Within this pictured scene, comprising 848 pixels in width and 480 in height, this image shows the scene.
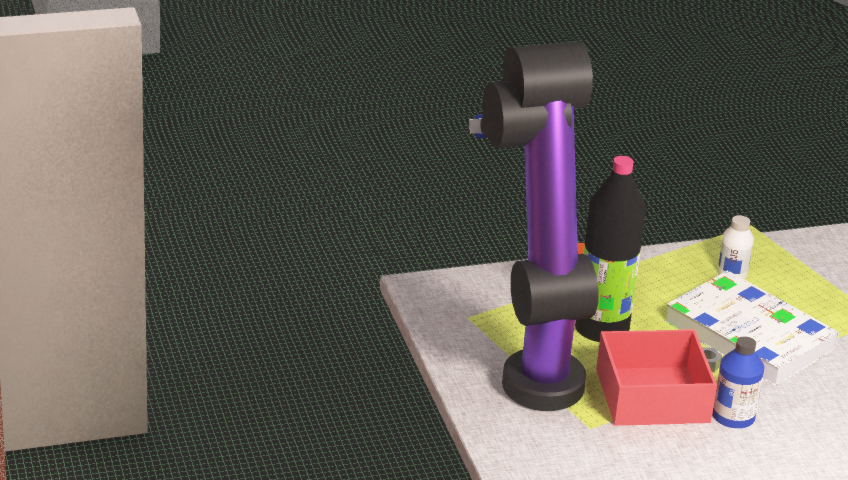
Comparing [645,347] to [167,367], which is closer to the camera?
[645,347]

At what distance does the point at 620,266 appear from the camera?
325.5 centimetres

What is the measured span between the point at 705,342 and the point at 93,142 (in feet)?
4.049

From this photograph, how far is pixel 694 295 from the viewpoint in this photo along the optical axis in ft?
11.155

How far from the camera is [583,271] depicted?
10.146ft

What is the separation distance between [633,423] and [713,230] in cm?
197.6

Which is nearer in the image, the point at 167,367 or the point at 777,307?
the point at 777,307

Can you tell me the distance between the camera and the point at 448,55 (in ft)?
18.896

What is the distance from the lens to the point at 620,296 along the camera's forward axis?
3288mm

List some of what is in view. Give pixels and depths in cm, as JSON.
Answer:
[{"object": "bottle", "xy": [739, 385], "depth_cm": 312.0}]

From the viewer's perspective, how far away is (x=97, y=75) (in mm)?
3796

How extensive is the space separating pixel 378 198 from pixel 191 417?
3.215 feet

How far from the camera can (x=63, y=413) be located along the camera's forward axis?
13.709 ft

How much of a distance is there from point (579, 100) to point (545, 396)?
0.456 metres

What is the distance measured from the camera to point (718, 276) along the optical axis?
11.326 feet

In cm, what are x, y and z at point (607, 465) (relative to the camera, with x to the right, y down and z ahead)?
(27.0, 33.1, 306.8)

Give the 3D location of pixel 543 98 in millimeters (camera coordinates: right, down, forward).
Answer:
(172, -204, 3013)

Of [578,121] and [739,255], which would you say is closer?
[739,255]
